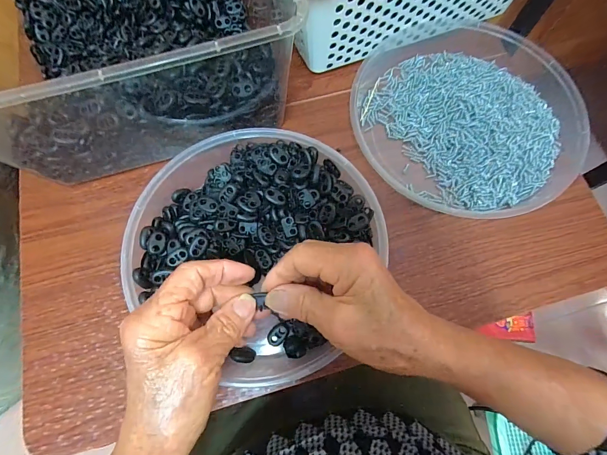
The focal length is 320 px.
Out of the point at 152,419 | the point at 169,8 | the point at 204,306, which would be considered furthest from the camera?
the point at 169,8

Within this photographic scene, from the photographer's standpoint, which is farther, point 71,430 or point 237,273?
point 71,430

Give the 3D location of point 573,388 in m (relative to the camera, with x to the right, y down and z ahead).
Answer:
(0.171, 0.102, 0.205)

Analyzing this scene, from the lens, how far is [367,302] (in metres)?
0.184

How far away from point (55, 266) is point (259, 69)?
0.904 feet

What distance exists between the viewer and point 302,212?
0.294 m

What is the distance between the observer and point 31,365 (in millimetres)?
290

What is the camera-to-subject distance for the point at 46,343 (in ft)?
0.969

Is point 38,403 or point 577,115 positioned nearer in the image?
point 38,403

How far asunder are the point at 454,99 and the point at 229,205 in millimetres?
260

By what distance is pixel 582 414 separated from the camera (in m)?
0.202

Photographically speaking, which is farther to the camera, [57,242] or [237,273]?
[57,242]

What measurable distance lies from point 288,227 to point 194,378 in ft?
0.484

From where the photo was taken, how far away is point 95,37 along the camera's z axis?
1.193ft

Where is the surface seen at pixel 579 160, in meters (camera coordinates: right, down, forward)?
(0.271, -0.065, 0.318)

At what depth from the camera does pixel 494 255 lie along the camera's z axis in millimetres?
325

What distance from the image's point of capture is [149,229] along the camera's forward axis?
0.975 ft

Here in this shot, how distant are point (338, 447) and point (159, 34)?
0.466 m

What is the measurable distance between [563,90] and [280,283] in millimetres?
366

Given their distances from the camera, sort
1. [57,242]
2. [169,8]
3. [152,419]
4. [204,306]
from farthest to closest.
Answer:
[169,8] → [57,242] → [204,306] → [152,419]

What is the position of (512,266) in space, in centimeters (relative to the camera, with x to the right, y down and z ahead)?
(20.6, 3.8, 32.0)

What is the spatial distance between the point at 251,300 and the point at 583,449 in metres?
0.231

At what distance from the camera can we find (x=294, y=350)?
274 mm
